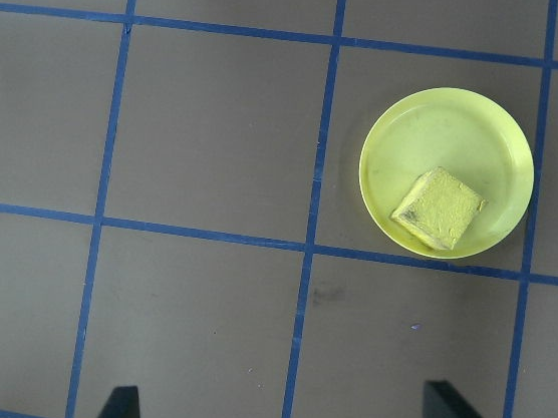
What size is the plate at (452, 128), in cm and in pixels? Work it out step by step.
True size ≈ 18.4 cm
Edge pixels: (385, 112), (507, 233)
Apparent size = √((507 − 385)² + (233 − 112)²) = 172 px
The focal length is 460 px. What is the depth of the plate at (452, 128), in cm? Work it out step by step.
Depth = focal length × true size ÷ apparent size = 460 × 18.4 ÷ 172 = 49.2 cm
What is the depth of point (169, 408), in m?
0.523
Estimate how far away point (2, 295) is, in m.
0.536
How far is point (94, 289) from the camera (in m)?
0.530
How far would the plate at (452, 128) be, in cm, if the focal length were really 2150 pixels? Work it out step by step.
Depth = focal length × true size ÷ apparent size = 2150 × 18.4 ÷ 172 = 230.0 cm
